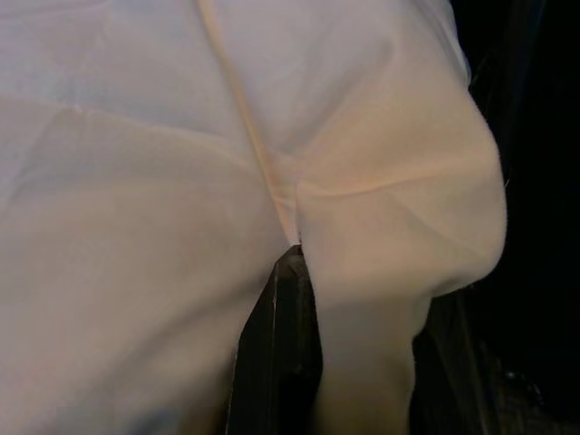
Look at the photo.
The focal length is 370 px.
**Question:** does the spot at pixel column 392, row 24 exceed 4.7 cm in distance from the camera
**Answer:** Yep

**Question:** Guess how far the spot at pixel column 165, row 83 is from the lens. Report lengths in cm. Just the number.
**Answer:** 11.2

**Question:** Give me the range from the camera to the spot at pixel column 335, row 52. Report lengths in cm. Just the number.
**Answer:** 10.6

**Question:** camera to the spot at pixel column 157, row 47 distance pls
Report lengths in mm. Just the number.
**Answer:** 115

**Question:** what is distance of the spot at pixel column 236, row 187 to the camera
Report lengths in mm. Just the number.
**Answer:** 103

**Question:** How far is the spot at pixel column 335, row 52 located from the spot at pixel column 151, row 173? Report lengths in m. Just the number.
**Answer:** 0.062

